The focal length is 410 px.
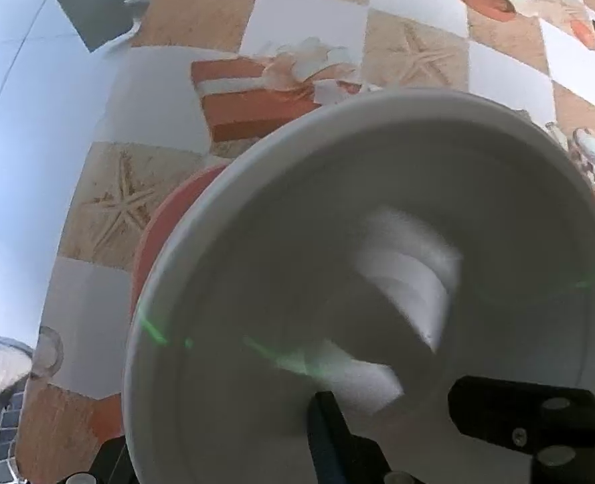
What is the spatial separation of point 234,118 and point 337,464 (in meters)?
0.171

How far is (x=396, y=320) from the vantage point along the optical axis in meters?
0.128

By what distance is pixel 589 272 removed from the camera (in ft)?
0.330

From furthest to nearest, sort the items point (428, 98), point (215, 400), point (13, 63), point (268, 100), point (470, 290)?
1. point (13, 63)
2. point (268, 100)
3. point (470, 290)
4. point (215, 400)
5. point (428, 98)

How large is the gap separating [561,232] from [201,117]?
0.170 metres

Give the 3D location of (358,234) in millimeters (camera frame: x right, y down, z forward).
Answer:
(17, -2, 114)

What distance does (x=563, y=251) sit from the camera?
4.14 inches

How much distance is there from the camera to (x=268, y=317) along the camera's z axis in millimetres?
110

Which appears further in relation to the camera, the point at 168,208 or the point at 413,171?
the point at 168,208

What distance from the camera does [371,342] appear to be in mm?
127

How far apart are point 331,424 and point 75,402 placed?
0.455 ft

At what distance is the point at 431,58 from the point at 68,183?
2.440 feet

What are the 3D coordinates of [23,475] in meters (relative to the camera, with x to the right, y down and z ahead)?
(-0.143, 0.120, 0.156)

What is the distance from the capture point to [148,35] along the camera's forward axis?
0.210 m

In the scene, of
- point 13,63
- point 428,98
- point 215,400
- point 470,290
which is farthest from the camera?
point 13,63

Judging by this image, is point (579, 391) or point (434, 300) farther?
point (434, 300)

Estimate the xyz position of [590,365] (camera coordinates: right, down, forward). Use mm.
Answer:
(95, 34, 102)

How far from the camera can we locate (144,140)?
0.197 m

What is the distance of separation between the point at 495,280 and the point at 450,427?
5.3 cm

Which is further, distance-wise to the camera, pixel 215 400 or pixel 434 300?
pixel 434 300

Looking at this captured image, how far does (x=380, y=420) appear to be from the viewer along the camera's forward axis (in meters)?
0.129

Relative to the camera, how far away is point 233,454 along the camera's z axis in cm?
9.8

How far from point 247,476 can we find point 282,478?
13 mm
